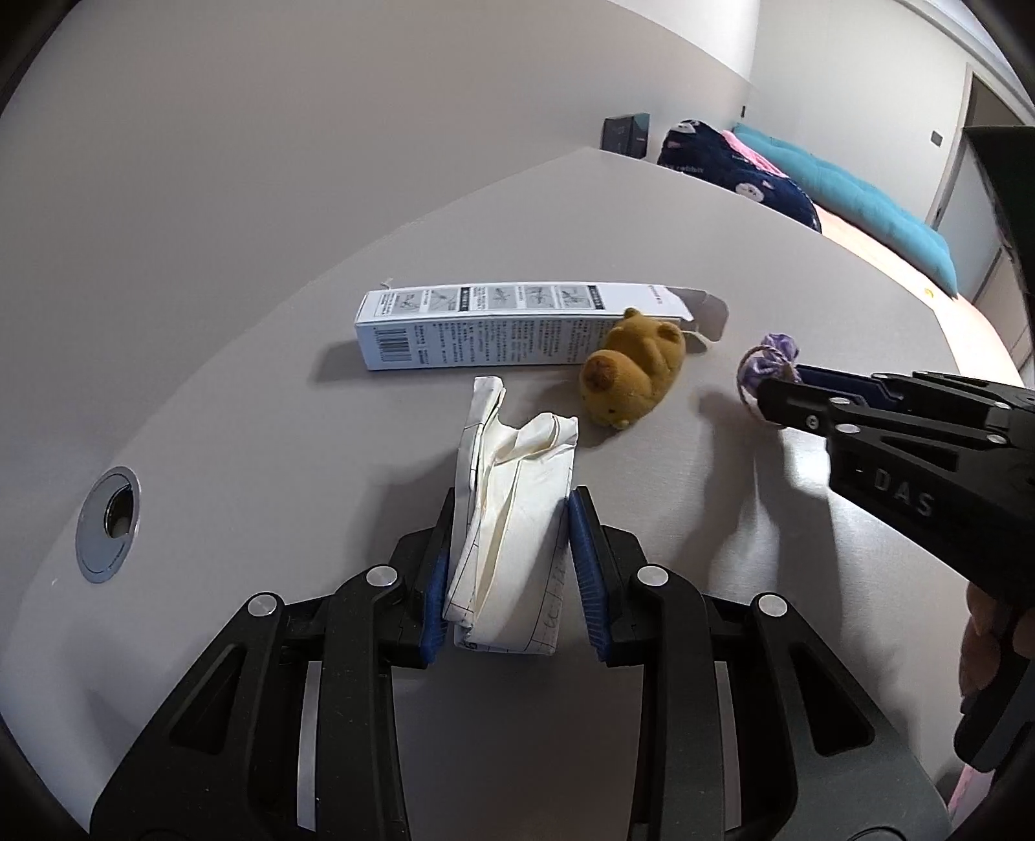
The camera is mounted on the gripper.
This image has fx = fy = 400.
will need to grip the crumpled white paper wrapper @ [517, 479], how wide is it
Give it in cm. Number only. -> 3.1
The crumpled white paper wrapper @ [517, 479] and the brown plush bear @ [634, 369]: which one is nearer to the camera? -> crumpled white paper wrapper
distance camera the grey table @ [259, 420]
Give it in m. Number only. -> 0.153
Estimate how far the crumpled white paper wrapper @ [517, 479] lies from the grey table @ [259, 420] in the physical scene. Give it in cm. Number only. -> 12.6
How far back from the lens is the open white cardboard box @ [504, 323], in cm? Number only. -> 15.8
